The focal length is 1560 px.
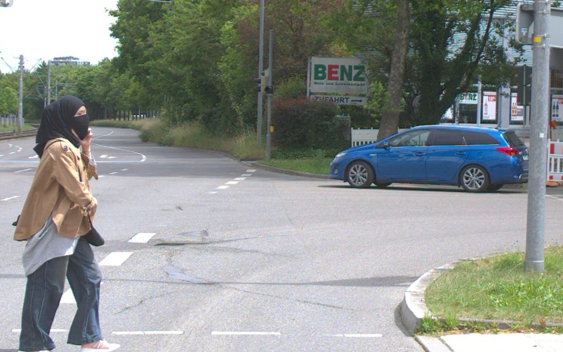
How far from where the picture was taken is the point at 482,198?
30995 millimetres

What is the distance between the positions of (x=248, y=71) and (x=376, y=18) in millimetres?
11274

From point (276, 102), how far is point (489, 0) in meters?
16.5

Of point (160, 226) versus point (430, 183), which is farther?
point (430, 183)

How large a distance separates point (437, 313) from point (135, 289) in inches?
132

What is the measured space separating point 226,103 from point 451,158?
136 feet

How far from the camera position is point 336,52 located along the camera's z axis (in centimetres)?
5823

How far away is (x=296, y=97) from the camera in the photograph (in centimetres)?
5515

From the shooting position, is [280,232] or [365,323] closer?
[365,323]

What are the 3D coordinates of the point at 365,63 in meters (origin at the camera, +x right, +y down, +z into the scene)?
(2.98, -3.96, 55.16)

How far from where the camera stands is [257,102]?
58892 mm

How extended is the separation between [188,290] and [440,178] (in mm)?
20735

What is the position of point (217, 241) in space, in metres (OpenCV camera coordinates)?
(-0.79, 0.81, 19.33)

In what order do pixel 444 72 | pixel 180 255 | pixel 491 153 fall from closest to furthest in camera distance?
pixel 180 255 < pixel 491 153 < pixel 444 72

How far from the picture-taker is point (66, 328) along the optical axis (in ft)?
32.5

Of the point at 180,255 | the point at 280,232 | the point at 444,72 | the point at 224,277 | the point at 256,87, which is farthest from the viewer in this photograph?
the point at 256,87

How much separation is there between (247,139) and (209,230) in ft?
144

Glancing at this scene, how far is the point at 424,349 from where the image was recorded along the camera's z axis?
10.6m

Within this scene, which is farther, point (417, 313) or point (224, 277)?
point (224, 277)

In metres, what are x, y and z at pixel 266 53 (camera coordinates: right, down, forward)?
(-0.56, -4.58, 58.85)

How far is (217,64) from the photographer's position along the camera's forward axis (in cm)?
6963

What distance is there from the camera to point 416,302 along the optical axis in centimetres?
1244

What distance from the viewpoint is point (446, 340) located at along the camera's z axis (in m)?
10.9
